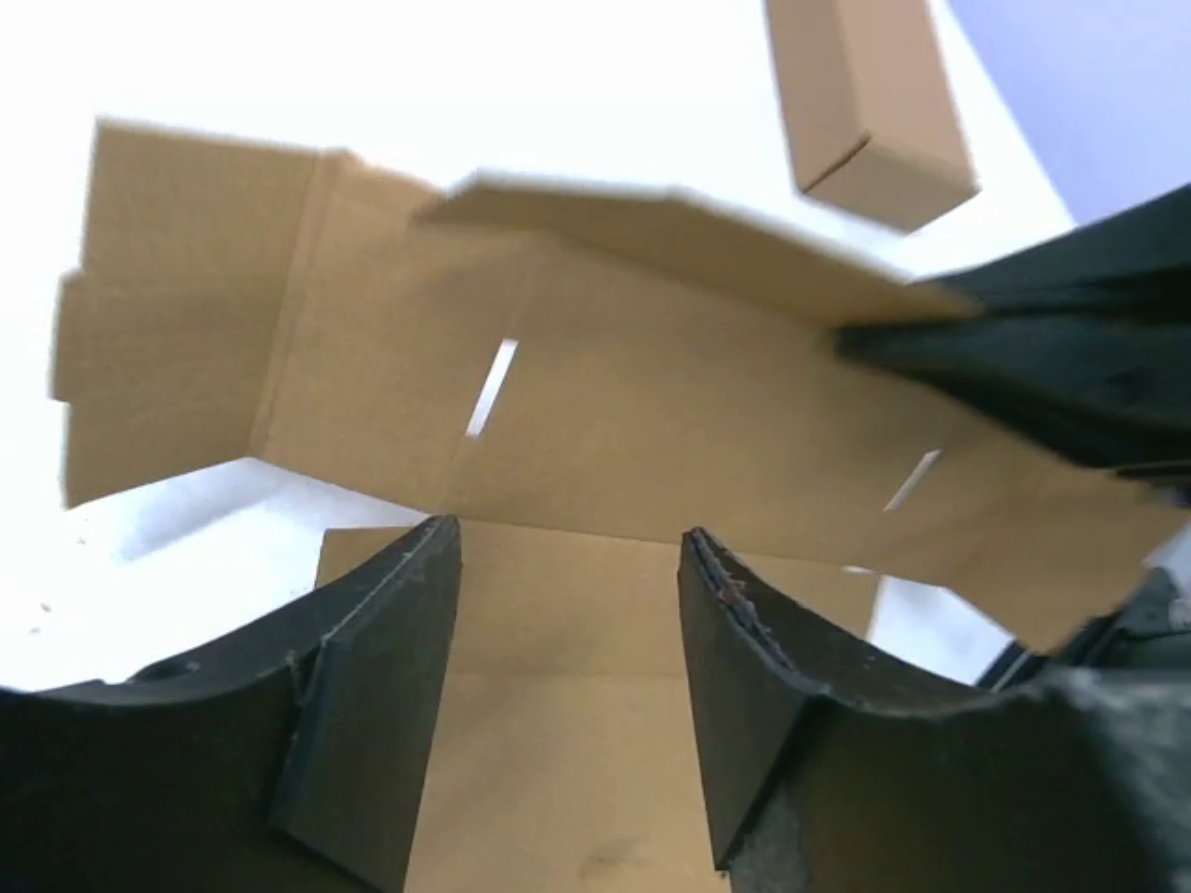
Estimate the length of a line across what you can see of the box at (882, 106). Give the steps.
True size ≈ 10.0 cm
Opposite edges: (786, 125), (949, 94)
Apparent size = √((949 - 786)² + (125 - 94)²) = 166 px
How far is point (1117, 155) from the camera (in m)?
0.579
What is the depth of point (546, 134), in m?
0.341
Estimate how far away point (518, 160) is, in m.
0.329
